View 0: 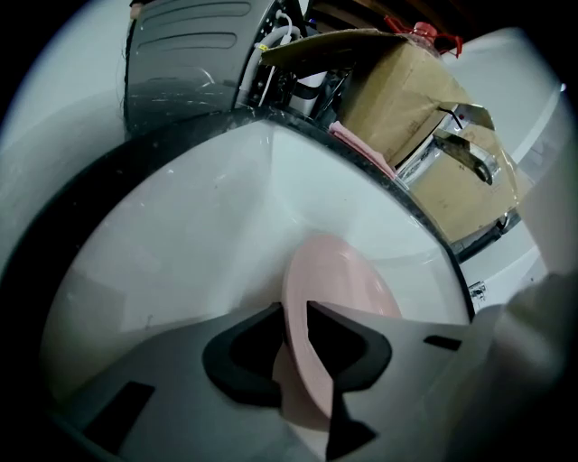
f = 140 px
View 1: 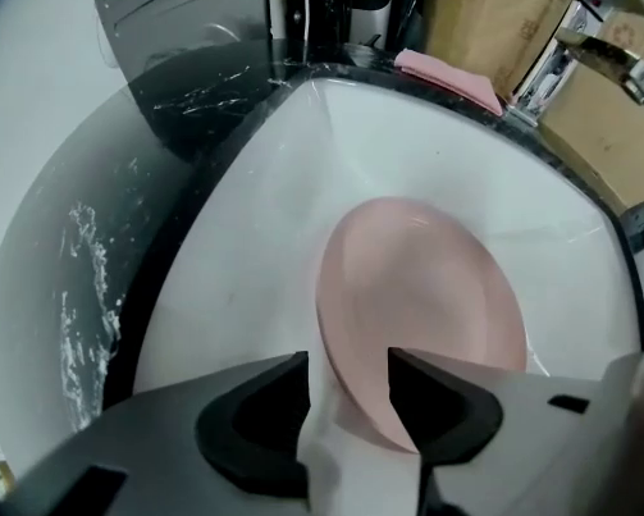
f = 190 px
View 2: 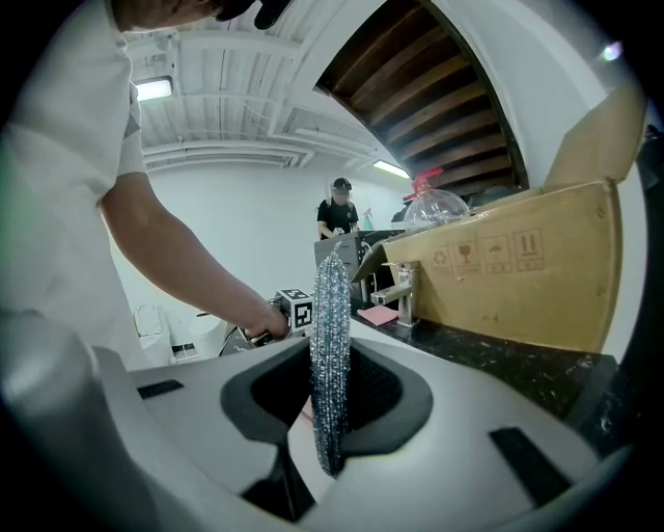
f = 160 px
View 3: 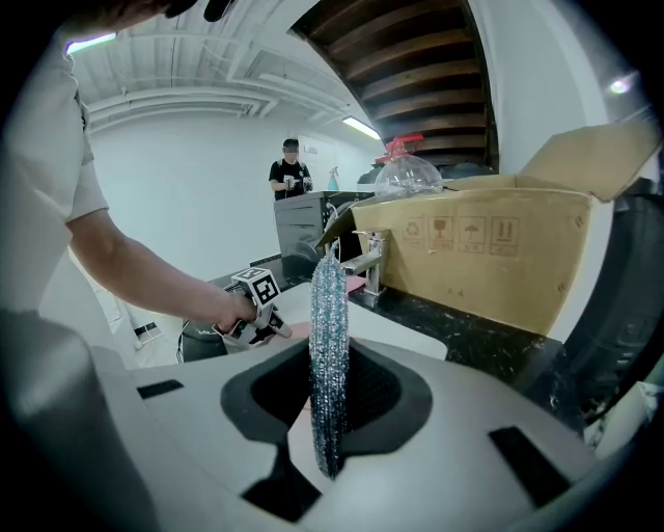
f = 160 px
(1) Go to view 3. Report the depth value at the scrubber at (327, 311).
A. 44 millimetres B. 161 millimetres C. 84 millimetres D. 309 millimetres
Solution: C
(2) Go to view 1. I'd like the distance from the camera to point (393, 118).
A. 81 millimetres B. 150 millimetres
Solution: B
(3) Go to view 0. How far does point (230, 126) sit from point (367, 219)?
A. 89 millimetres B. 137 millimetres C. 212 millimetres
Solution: C
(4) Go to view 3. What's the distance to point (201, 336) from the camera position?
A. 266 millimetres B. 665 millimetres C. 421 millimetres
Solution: A
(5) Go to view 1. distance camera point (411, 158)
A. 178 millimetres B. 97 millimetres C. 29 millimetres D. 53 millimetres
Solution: A
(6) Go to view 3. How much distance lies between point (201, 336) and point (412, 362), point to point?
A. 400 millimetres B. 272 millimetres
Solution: A
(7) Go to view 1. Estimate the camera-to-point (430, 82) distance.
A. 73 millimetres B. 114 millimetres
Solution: B
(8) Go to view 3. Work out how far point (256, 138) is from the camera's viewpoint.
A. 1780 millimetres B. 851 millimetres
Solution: A
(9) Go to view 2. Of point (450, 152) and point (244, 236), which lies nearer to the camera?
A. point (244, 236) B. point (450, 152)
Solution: B
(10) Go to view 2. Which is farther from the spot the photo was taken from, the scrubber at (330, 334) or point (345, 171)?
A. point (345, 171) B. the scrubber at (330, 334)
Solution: A
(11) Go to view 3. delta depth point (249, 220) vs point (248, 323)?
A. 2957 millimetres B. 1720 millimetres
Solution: B
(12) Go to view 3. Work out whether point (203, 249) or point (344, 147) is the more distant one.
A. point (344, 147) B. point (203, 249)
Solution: A
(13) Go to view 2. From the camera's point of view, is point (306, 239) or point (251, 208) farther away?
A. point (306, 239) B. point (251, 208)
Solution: A
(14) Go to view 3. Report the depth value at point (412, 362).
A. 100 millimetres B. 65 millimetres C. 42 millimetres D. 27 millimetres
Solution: B
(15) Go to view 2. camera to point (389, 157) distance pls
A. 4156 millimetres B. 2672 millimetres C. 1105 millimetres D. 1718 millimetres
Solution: B
